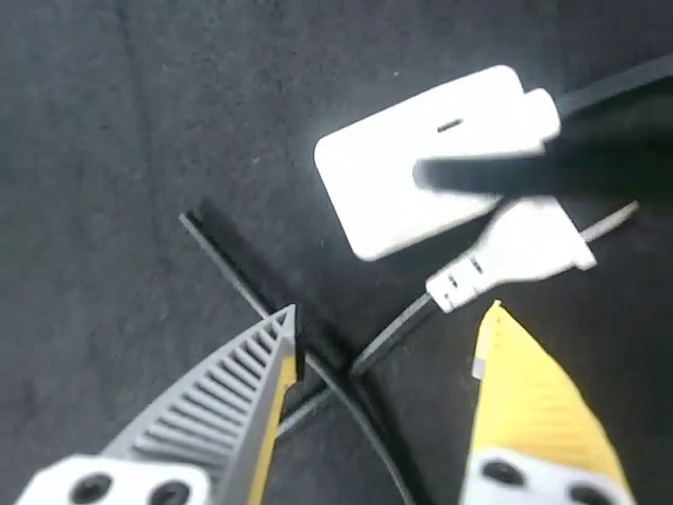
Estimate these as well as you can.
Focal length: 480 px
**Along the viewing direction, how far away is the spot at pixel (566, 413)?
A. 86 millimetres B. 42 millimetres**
A

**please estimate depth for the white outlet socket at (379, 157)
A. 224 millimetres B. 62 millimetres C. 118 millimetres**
C

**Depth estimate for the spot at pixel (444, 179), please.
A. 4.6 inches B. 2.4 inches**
A

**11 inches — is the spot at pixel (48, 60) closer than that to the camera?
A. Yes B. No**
A

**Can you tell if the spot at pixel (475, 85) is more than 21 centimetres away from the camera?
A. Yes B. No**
B

